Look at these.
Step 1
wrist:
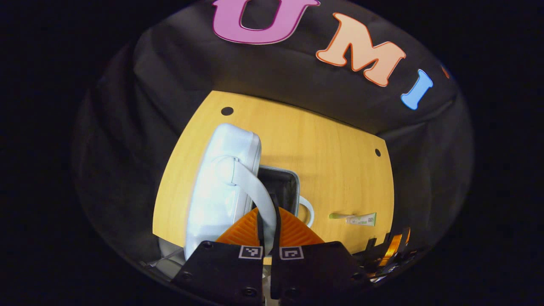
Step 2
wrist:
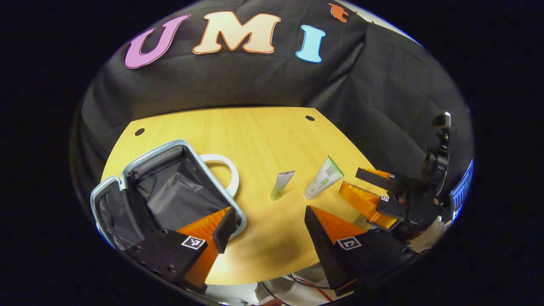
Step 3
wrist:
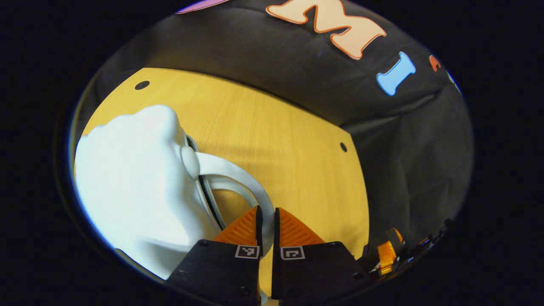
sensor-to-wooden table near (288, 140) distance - 41.1 centimeters
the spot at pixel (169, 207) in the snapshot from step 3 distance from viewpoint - 7.7 centimeters
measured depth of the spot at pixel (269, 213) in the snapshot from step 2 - 30.3 centimeters
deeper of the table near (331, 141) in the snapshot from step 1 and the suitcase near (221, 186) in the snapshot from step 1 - the table
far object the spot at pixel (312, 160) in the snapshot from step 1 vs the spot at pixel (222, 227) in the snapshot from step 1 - the spot at pixel (312, 160) in the snapshot from step 1
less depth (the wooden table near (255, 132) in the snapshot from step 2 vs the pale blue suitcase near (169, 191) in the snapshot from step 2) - the pale blue suitcase
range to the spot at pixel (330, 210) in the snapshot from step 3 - 36.6 centimeters
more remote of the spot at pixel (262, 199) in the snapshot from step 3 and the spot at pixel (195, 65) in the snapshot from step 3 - the spot at pixel (195, 65) in the snapshot from step 3
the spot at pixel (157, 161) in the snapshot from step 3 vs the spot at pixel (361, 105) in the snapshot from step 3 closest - the spot at pixel (157, 161) in the snapshot from step 3
